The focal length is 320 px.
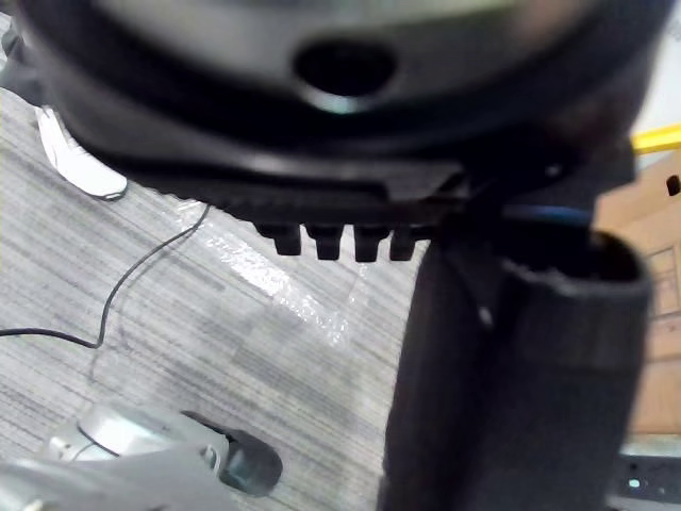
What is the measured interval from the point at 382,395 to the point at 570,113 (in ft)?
2.261

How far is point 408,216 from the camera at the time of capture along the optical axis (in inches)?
3.11

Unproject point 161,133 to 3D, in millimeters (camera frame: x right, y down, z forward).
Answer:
(-37, -27, 60)

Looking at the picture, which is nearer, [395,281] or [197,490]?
[197,490]

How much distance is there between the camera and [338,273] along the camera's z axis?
0.728 metres

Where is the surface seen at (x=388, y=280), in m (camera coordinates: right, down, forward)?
(0.085, 0.014, 0.786)

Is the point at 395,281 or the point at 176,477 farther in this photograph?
the point at 395,281

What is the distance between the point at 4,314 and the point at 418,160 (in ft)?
2.187

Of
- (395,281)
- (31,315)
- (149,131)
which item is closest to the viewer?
(149,131)

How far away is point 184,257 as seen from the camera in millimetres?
588

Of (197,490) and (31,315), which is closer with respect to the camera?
(197,490)

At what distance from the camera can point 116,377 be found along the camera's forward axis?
1.631 ft

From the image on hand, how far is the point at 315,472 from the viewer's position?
0.583m

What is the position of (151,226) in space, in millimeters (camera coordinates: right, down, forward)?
(-371, -90, 575)

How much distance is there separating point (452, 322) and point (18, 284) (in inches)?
26.35

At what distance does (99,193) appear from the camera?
511mm

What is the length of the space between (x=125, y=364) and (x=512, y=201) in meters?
0.613

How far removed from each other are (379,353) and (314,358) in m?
0.153

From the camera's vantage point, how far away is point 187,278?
0.581 m

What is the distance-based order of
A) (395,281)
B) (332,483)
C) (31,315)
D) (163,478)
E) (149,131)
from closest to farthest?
(149,131) < (163,478) < (31,315) < (332,483) < (395,281)

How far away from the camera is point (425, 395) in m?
0.067

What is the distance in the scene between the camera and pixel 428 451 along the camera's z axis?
66mm

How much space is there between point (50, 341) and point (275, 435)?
38.2 centimetres
